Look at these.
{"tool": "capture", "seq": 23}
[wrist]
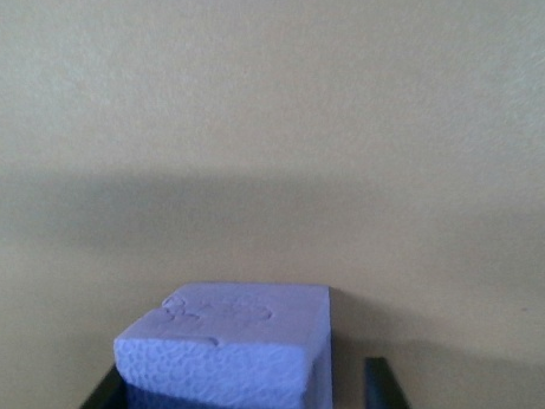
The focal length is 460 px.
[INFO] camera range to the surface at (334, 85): 17.3cm
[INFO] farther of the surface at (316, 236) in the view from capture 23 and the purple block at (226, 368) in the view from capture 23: The surface at (316, 236) in the view from capture 23
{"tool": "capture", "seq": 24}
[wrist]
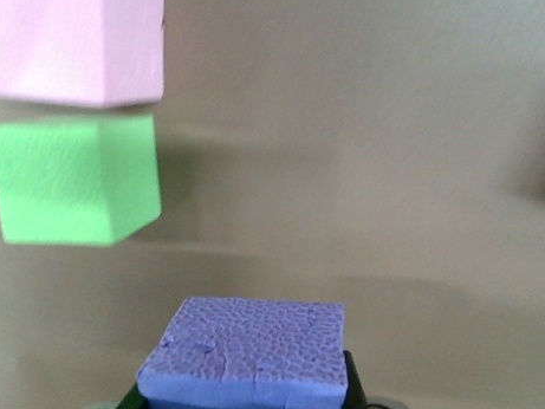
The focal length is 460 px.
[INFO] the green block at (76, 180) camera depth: 21.8cm
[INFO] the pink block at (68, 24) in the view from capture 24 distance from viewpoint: 19.4cm
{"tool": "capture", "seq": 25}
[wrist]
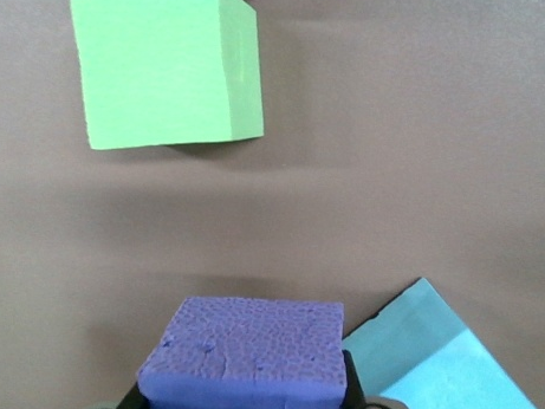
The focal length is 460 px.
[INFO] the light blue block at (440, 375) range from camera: 17.5cm
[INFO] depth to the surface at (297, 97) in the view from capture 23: 17.7cm
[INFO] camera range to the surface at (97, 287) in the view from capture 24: 30.6cm
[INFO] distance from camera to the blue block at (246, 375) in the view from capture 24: 13.0cm
